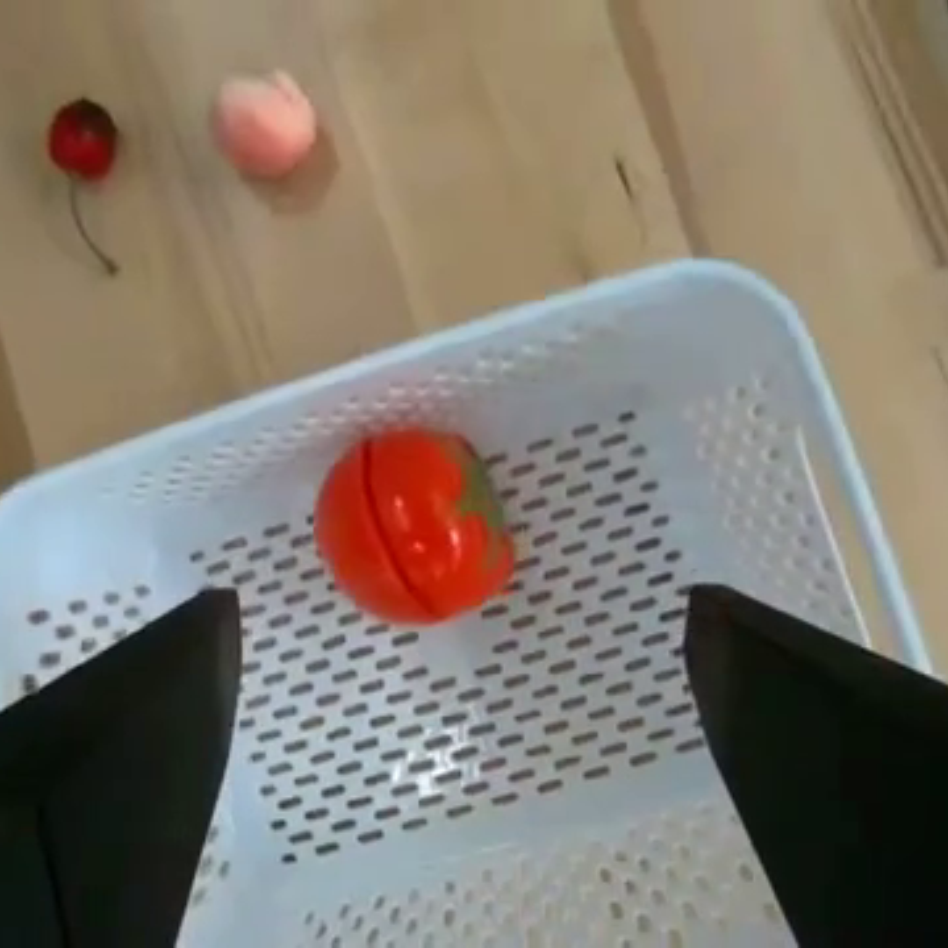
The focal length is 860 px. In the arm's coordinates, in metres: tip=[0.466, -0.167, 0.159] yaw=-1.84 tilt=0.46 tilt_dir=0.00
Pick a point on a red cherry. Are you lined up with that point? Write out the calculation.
Red cherry: pixel (80, 130)
Spot straight below the gripper: (492, 586)
Offset right in the image: about -0.128 m
Offset up in the image: about 0.141 m
Image right, in the arm's axes = (cos(yaw), sin(yaw)) = (cos(-1.84), sin(-1.84)) = (-0.266, -0.964)
Image up, in the arm's axes = (-sin(yaw), cos(yaw)) = (0.964, -0.266)
Move = offset right * image right + offset up * image up = -0.128 * (-0.266, -0.964) + 0.141 * (0.964, -0.266) = (0.170, 0.086) m
Goal = tip + move = (0.466, -0.167) + (0.170, 0.086) = (0.636, -0.081) m
Distance to move = sqrt(0.170^2 + 0.086^2) = 0.191 m
Lined up (within 0.02 m)? 0.191 >= 0.02, so no
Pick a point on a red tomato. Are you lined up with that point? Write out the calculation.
Red tomato: pixel (414, 541)
Spot straight below the gripper: (492, 586)
Offset right in the image: about -0.020 m
Offset up in the image: about 0.012 m
Image right, in the arm's axes = (cos(yaw), sin(yaw)) = (cos(-1.84), sin(-1.84)) = (-0.266, -0.964)
Image up, in the arm's axes = (-sin(yaw), cos(yaw)) = (0.964, -0.266)
Move = offset right * image right + offset up * image up = -0.020 * (-0.266, -0.964) + 0.012 * (0.964, -0.266) = (0.017, 0.016) m
Goal = tip + move = (0.466, -0.167) + (0.017, 0.016) = (0.483, -0.151) m
Distance to move = sqrt(0.017^2 + 0.016^2) = 0.023 m
Lined up (within 0.02 m)? 0.023 >= 0.02, so no
